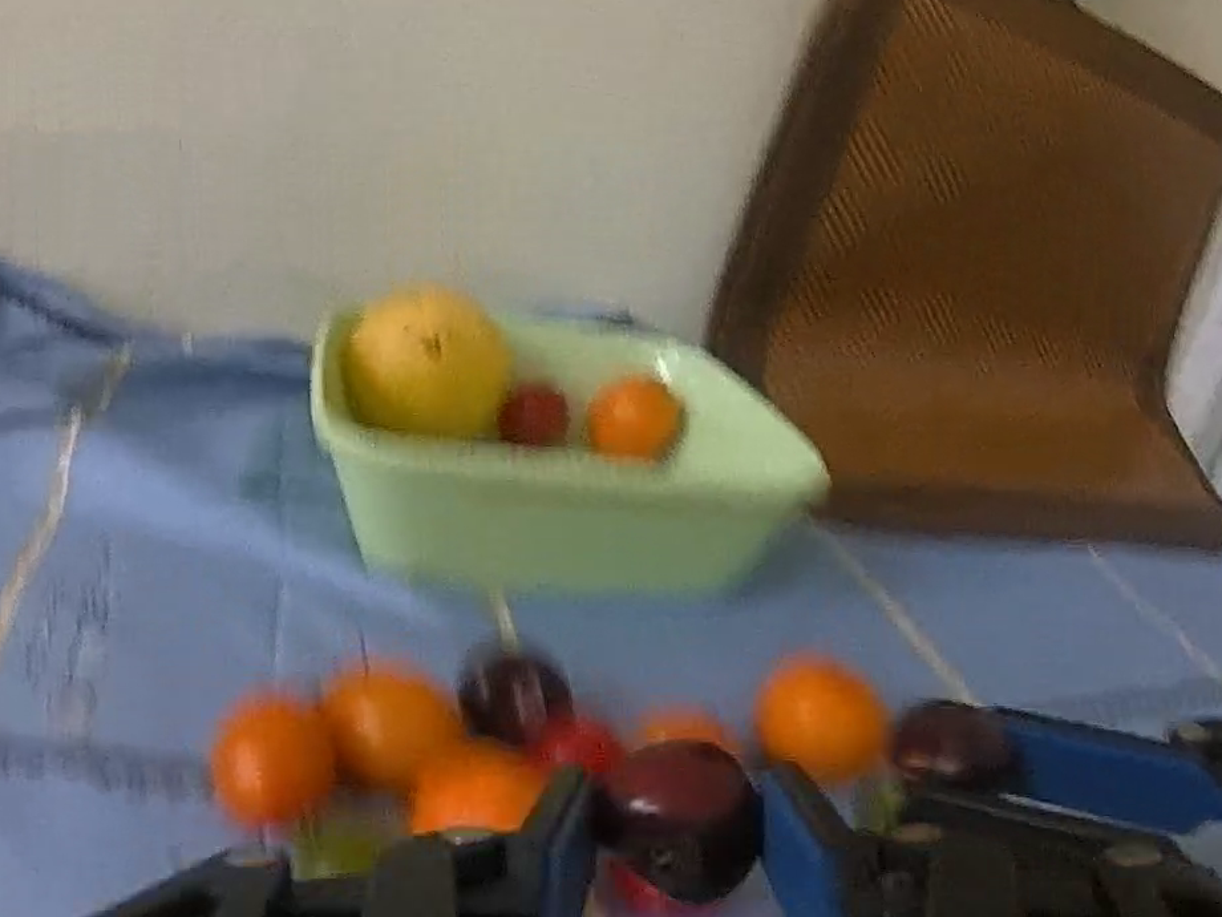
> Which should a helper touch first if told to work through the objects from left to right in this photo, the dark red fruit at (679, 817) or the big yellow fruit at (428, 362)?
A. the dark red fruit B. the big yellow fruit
B.
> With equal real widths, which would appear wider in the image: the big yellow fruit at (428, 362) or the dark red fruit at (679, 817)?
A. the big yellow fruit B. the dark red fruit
B.
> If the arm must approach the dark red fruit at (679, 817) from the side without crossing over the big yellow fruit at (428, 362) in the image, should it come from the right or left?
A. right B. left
A.
